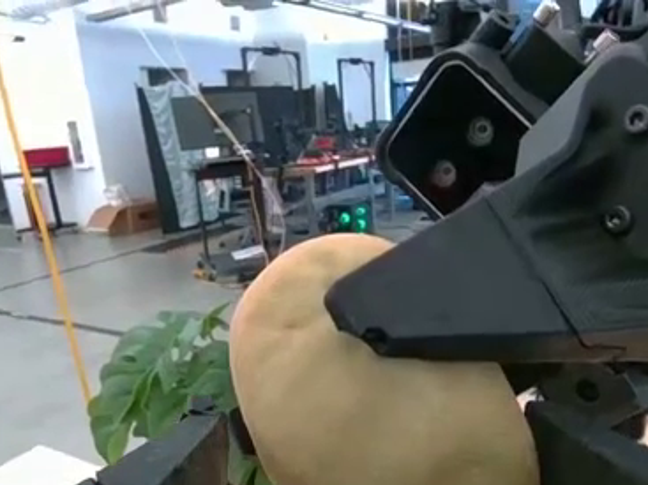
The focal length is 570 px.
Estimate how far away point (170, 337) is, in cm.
39.7
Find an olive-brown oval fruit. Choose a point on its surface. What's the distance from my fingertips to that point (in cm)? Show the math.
Where the fingertips would meet: at (371, 422), depth ≈ 11.0 cm
Olive-brown oval fruit: at (394, 443), depth ≈ 8.8 cm
Forward = object depth - fingertip depth = 8.8 - 11.0 = -2.2 cm
Right of the fingertips ≈ 0.2 cm
Down from the fingertips ≈ 0.0 cm
Distance = √(forward² + right² + down²) = √((-2.2)² + 0.2² + 0.0²) = 2.2 cm
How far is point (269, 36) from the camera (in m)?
5.611
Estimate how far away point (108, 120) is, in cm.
595.2
